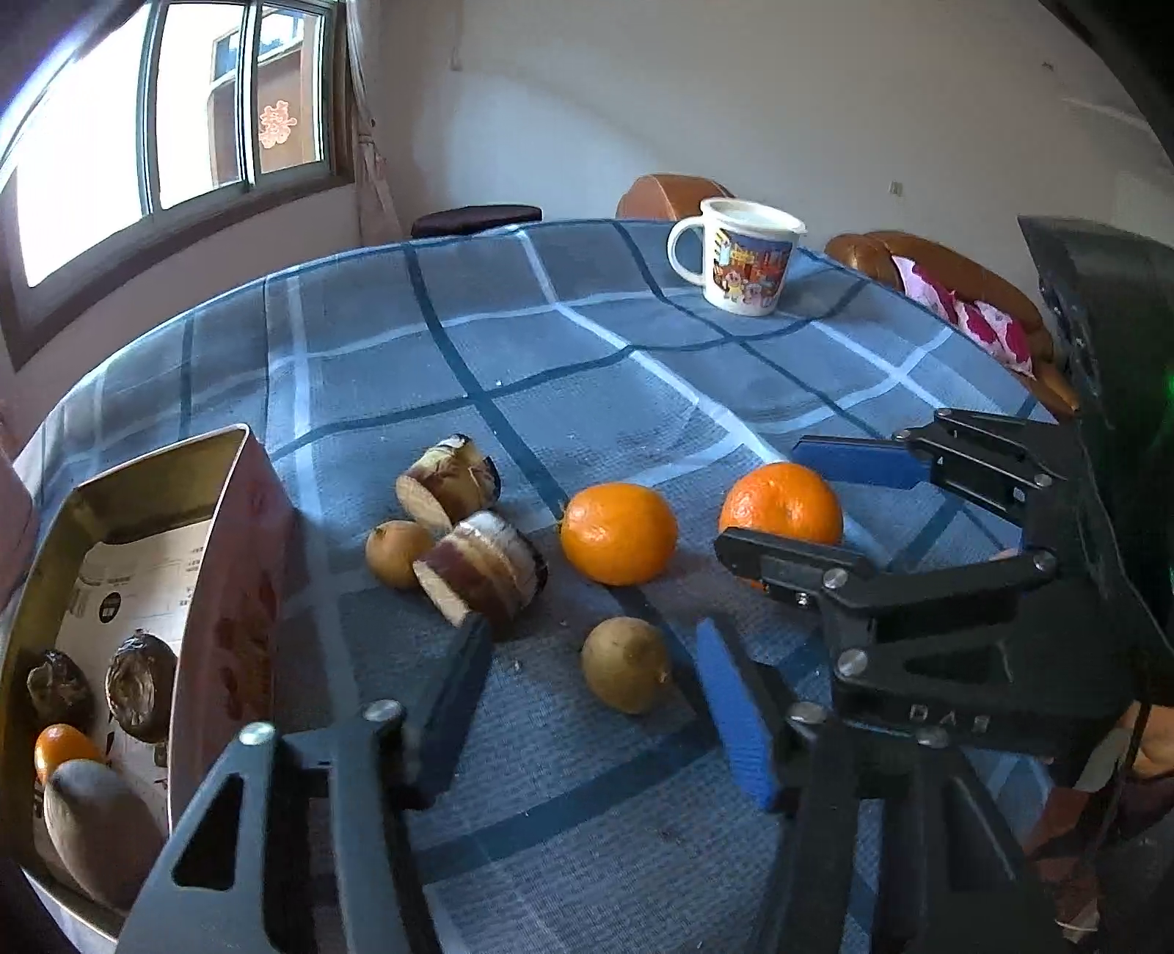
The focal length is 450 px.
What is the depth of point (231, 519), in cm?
11.8
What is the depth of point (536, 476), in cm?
20.0
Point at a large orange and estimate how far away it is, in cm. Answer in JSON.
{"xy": [781, 507], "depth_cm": 14.8}
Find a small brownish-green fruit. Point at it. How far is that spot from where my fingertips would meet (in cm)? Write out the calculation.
Where the fingertips would meet: pixel (590, 623), depth ≈ 13.1 cm
Small brownish-green fruit: pixel (626, 665), depth ≈ 11.7 cm
Ahead = object depth − fingertip depth = 11.7 − 13.1 = -1.4 cm
Right of the fingertips ≈ 1.0 cm
Down from the fingertips ≈ 0.8 cm
Distance = √(ahead² + right² + down²) = √((-1.4)² + 1.0² + 0.8²) = 1.9 cm
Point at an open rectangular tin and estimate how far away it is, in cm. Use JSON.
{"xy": [221, 514], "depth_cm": 11.2}
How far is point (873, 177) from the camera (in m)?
1.669
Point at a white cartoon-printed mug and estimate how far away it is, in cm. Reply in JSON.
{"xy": [737, 255], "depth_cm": 33.2}
